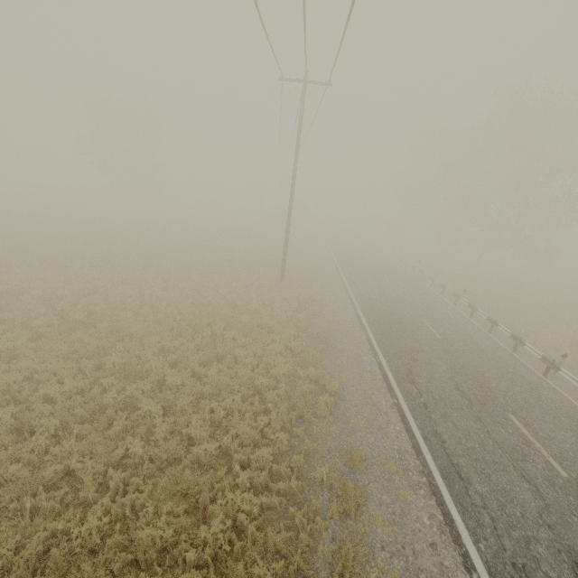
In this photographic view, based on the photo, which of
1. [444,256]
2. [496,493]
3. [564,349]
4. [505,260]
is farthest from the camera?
[505,260]

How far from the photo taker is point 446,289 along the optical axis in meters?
21.4

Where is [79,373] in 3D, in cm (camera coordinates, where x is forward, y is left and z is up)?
(951, 691, -278)

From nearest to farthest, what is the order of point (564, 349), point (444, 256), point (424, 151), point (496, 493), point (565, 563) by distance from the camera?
point (565, 563)
point (496, 493)
point (564, 349)
point (444, 256)
point (424, 151)

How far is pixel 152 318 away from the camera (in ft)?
42.5

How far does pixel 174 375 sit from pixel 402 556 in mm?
7480

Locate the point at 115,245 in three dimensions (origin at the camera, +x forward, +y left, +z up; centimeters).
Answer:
(2211, 1330, 335)

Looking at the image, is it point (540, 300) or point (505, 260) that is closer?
point (540, 300)

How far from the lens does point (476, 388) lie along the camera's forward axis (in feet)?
35.9

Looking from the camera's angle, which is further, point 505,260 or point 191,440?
point 505,260

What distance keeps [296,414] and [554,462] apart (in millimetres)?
7309

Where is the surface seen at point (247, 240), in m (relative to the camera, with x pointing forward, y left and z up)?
(30.98, 4.41, 5.18)

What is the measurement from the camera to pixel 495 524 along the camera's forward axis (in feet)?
20.9

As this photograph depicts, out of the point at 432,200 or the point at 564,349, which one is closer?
the point at 564,349

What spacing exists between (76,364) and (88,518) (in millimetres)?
5795

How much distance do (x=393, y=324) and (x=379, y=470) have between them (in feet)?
29.9

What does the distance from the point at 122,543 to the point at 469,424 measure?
9602mm

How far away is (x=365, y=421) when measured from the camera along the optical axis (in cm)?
900
